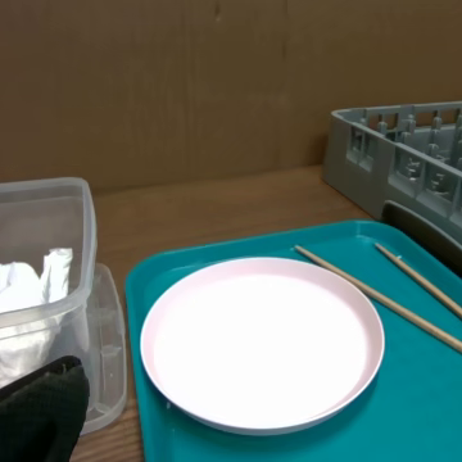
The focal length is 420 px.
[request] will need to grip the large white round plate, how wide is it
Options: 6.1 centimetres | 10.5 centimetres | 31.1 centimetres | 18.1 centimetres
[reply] 18.1 centimetres
